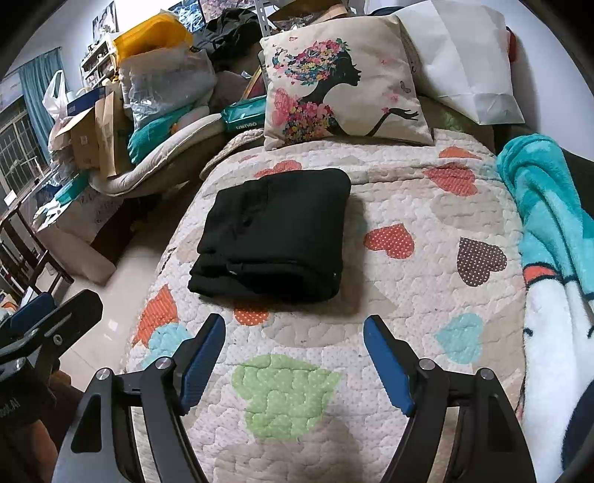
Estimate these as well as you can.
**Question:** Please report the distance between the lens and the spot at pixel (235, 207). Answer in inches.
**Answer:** 10.9 inches

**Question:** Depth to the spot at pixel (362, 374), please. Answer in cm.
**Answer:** 17.3 centimetres

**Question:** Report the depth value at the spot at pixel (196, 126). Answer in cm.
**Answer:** 52.4 centimetres

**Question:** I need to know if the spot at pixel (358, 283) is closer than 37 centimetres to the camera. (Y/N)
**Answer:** Y

